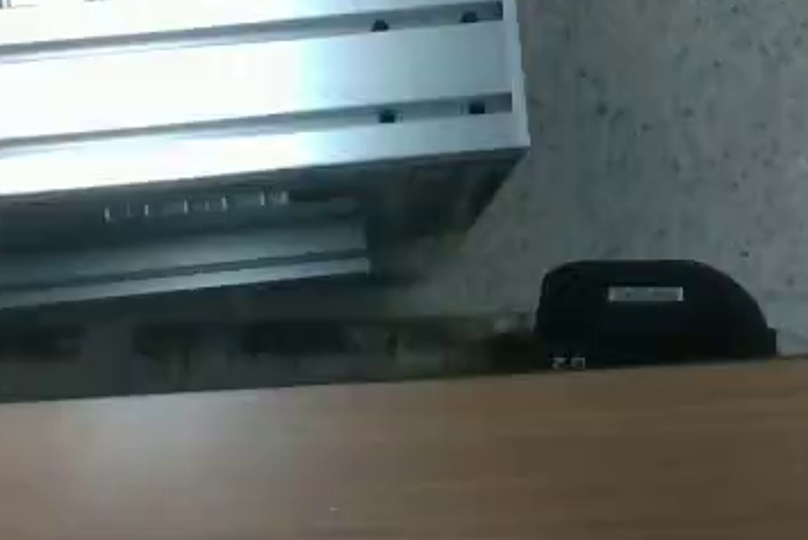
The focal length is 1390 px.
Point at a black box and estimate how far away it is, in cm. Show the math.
Location: (645, 311)
Edge pixels: (536, 314), (763, 314)
Apparent size = 763 - 536 = 227 px
Physical size ≈ 13.8 cm
Depth = focal length × physical size / apparent size = 1390 × 13.8 / 227 = 84.5 cm
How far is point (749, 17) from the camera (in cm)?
122.9
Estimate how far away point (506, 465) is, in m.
0.511
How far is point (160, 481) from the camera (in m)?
0.506
